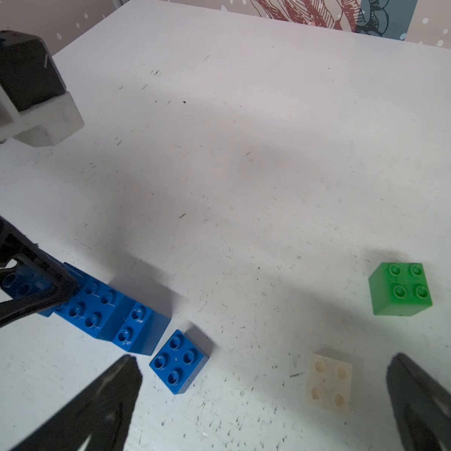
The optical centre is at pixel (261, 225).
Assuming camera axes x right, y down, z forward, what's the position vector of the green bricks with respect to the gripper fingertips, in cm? (10.5, -0.3, 9.9)
